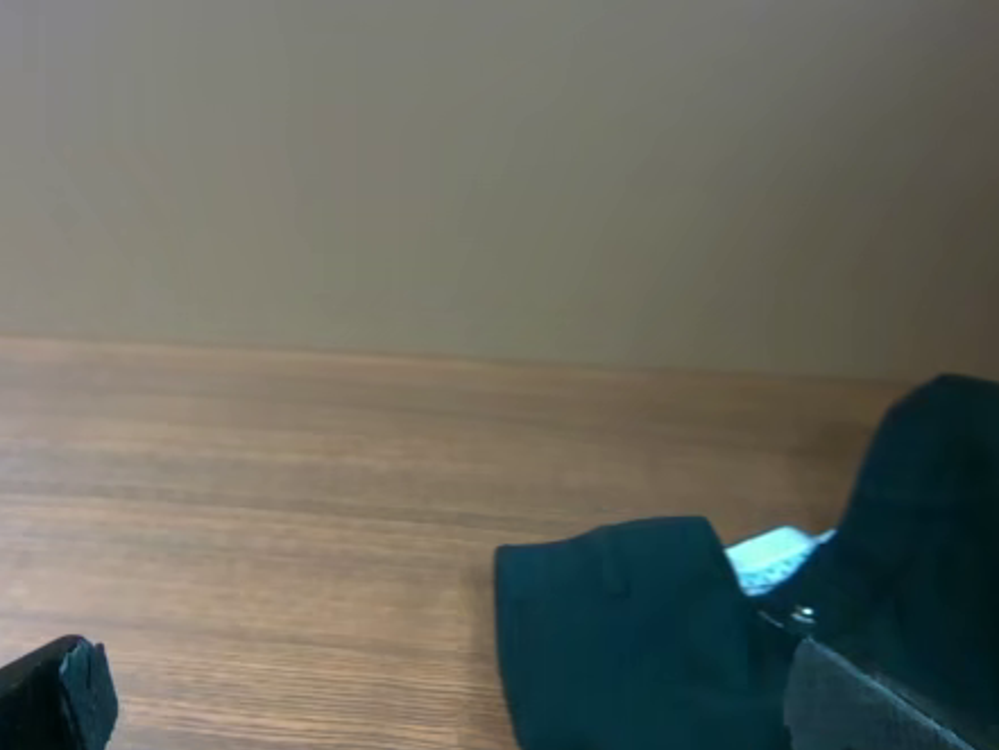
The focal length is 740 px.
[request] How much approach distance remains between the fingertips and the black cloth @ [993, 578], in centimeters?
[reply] 20.0
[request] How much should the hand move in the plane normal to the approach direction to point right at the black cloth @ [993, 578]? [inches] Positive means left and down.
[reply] -9.7, 5.5
